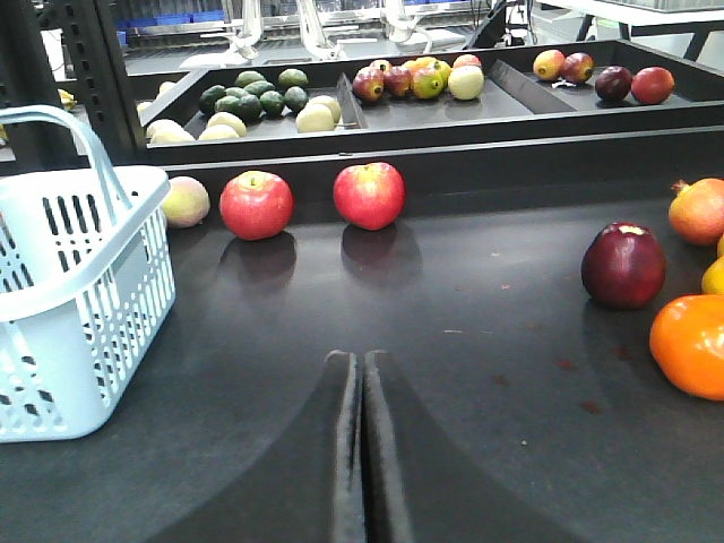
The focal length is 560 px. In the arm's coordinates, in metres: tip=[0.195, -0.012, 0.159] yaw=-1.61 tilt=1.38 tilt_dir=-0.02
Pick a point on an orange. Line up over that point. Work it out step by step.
Orange: pixel (687, 328)
Going straight down, the gripper lands: below the picture
Gap right in the picture ≈ 0.253 m
Gap up in the picture ≈ 0.260 m
Picture right, in the arm's axes = (cos(yaw), sin(yaw)) = (cos(-1.61), sin(-1.61)) = (-0.039, -0.999)
Picture up, in the arm's axes = (-sin(yaw), cos(yaw)) = (0.999, -0.039)
Move = gap right * picture right + gap up * picture up = 0.253 * (-0.039, -0.999) + 0.260 * (0.999, -0.039) = (0.250, -0.263) m
Target = tip + move = (0.195, -0.012) + (0.250, -0.263) = (0.445, -0.275) m
Length of the move = sqrt(0.250^2 + (-0.263)^2) = 0.363 m
Lined up to begin with (within 0.02 m)? 0.363 >= 0.02, so no
